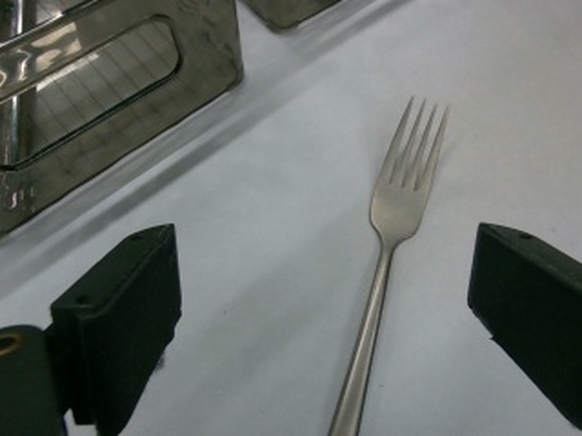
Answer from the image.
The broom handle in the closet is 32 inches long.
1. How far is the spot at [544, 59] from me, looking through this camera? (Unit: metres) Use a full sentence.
Relative to the camera, the spot at [544, 59] sits at a depth of 0.214 m.
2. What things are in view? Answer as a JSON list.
["fork", "see-through grey container", "dark gripper fingers", "whitish surface"]
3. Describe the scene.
A metal fork lies on a plain whitish surface, its tines pointing away from the camera. Dark gripper fingers show at the left and right edges. At the top left is a see-through, smoky grey container, with part of a similar item beside it.
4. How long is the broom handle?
32 inches
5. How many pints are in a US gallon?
8 pints
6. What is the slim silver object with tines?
A fork
